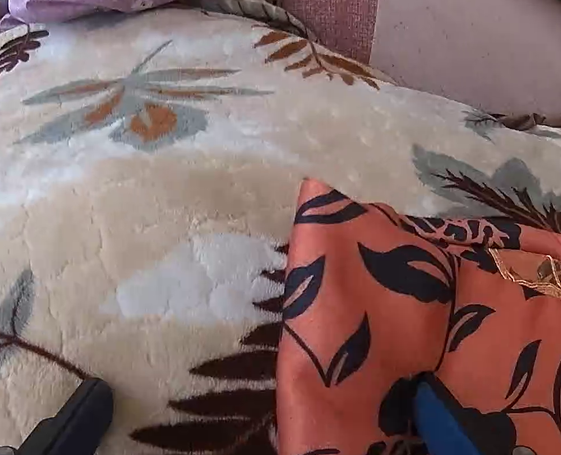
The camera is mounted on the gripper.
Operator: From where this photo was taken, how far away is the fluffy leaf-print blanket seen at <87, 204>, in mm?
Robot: The camera is 140 millimetres from the fluffy leaf-print blanket seen at <87, 204>.
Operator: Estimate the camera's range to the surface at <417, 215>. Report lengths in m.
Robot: It's about 0.170 metres away.
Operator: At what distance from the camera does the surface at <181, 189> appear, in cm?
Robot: I'd say 15.1 centimetres.
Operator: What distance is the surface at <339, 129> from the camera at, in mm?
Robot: 212 millimetres, roughly.
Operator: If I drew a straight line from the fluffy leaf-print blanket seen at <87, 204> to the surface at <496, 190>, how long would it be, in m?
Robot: Around 0.234 metres, point to point.
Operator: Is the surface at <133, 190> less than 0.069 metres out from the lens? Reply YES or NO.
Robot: NO
